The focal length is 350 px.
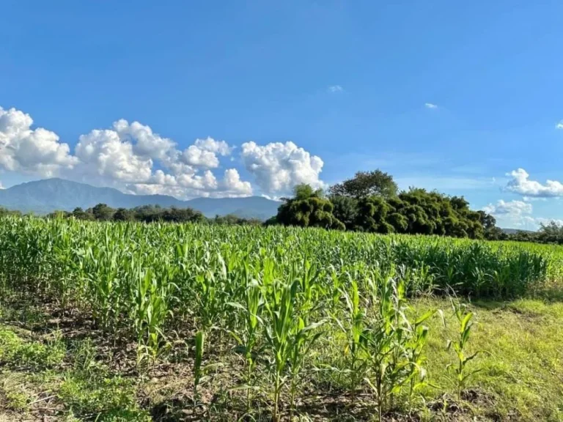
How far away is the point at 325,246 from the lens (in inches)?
356

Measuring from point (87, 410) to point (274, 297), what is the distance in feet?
5.49

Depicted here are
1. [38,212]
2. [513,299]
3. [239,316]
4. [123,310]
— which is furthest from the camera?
[38,212]

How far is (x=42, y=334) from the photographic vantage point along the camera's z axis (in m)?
4.25

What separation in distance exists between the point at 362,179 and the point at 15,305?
5438 cm

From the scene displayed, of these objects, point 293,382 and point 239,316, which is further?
point 239,316

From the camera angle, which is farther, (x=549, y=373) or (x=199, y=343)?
(x=549, y=373)

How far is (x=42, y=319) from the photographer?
4695 mm

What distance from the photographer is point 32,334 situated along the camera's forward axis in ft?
13.8

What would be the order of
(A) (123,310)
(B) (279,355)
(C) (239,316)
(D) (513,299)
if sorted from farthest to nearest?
(D) (513,299)
(A) (123,310)
(C) (239,316)
(B) (279,355)

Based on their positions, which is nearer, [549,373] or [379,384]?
[379,384]

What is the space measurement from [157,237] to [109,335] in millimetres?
4742

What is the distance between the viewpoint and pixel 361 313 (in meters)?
2.87

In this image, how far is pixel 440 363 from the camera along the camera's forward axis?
12.9ft

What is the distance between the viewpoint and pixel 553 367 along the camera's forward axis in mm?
4055

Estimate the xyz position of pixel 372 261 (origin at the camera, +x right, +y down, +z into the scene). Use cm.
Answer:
(220, 124, 859)

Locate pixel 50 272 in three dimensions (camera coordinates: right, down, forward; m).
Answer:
(-3.72, 0.98, 5.68)

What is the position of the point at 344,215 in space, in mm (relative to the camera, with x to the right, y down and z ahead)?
(5802, 369, 32344)

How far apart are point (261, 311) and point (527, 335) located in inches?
177

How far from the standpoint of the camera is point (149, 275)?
140 inches

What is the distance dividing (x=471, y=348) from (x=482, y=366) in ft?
2.69

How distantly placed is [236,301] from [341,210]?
2984 cm

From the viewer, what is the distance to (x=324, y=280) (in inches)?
221
